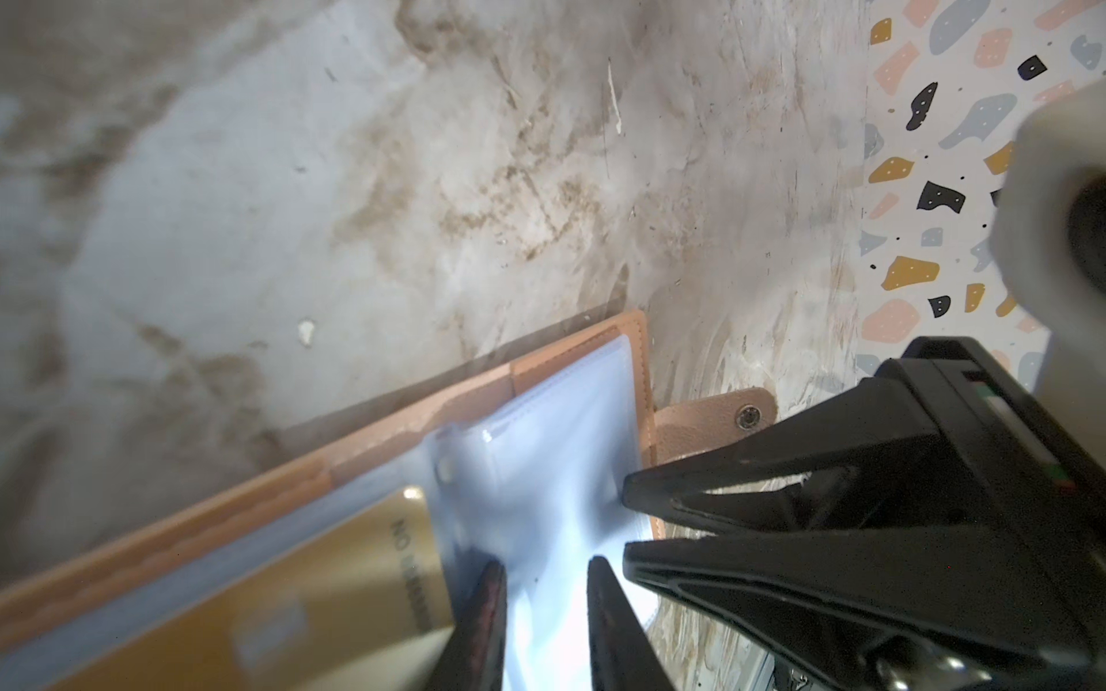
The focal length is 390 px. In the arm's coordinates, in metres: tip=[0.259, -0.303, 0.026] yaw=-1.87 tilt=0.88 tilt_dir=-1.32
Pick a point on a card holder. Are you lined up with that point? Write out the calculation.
Card holder: at (568, 355)
Spot straight below the gripper: (528, 568)
Error right in the picture ~ 0.018 m
Error up in the picture ~ 0.051 m
Picture right, in the arm's axes = (cos(yaw), sin(yaw)) = (cos(-1.87), sin(-1.87)) = (-0.295, -0.956)
Picture up, in the arm's axes = (-sin(yaw), cos(yaw)) = (0.956, -0.295)
Move = error right * picture right + error up * picture up = 0.018 * (-0.295, -0.956) + 0.051 * (0.956, -0.295) = (0.043, -0.032) m
Goal = tip + move = (0.259, -0.303) + (0.043, -0.032) = (0.302, -0.335) m
Length of the move = sqrt(0.043**2 + (-0.032)**2) = 0.054 m
Lined up (within 0.02 m)? 0.054 >= 0.02, so no
